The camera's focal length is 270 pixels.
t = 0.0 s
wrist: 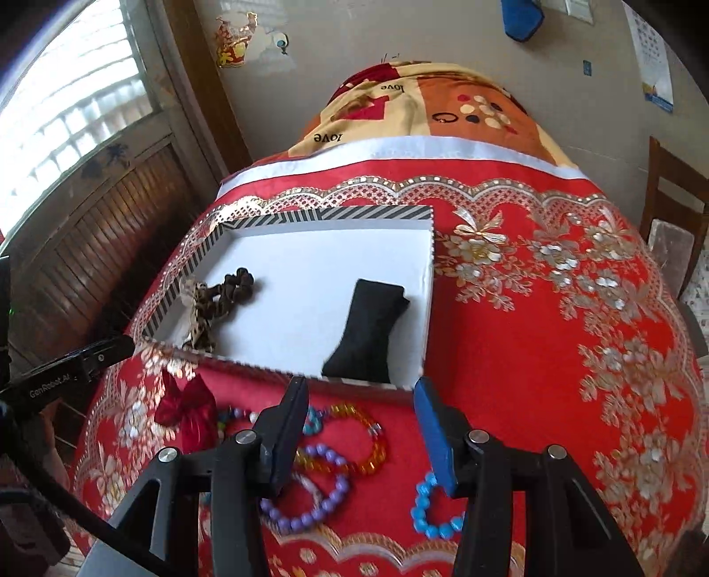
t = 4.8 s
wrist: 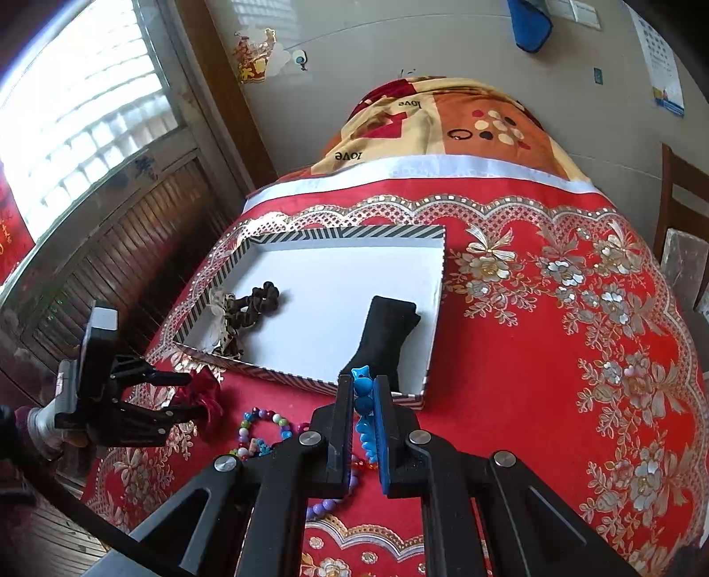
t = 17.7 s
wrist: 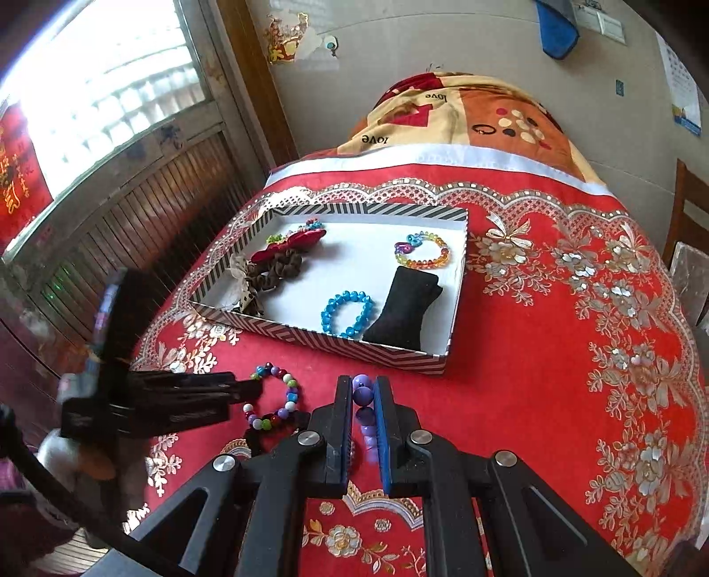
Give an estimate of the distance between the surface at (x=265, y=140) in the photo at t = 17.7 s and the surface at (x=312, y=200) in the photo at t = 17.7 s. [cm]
About 45.2 cm

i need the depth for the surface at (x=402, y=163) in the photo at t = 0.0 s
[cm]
About 36.3 cm

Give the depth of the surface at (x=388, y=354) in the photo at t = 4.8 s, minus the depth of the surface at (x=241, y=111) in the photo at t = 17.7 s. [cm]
-35.0 cm

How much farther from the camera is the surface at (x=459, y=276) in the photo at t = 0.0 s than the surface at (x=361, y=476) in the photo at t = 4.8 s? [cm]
7.8 cm

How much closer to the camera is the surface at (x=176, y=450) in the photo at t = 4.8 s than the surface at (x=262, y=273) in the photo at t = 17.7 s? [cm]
11.8 cm

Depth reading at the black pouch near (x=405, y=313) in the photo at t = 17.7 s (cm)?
About 24.0 cm

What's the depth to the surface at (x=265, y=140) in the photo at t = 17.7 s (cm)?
About 68.4 cm

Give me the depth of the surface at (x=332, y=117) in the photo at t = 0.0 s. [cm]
About 45.0 cm

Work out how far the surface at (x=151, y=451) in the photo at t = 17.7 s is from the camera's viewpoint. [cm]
About 22.5 cm

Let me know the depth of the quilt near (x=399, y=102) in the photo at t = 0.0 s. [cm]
About 41.3 cm

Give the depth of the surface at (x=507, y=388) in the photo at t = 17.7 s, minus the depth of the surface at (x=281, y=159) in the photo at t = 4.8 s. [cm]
-56.5 cm

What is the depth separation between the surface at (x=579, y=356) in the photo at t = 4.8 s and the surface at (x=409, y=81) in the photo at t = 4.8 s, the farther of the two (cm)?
About 27.9 cm

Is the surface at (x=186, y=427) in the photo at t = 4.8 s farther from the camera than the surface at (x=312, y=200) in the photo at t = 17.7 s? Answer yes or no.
No

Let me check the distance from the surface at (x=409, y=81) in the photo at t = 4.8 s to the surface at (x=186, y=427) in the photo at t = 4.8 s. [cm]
About 81.4 cm

